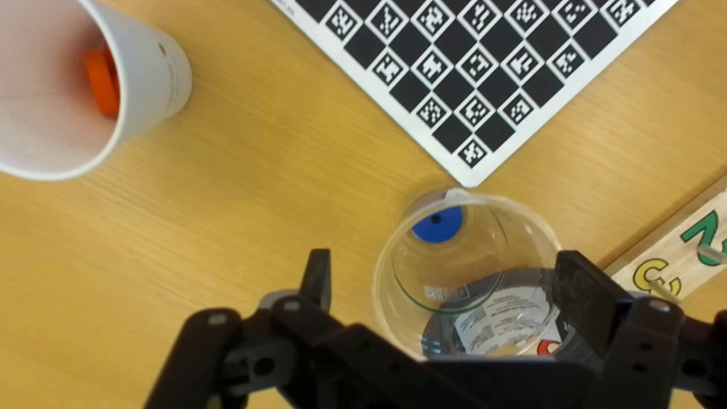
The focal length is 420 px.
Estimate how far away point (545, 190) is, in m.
0.301
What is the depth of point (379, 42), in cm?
26.2
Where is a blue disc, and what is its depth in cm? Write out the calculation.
Location: (441, 230)
Opposite edges: (416, 237), (463, 217)
Size in pixels = sqrt((463 - 416)**2 + (237 - 217)**2) = 51 px
Real size ~ 3.7 cm
Depth = focal length * real size / size in pixels = 420 * 3.7 / 51 = 30.5 cm
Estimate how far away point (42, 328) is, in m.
0.337
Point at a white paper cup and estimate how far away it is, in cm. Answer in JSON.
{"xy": [148, 80], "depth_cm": 20.0}
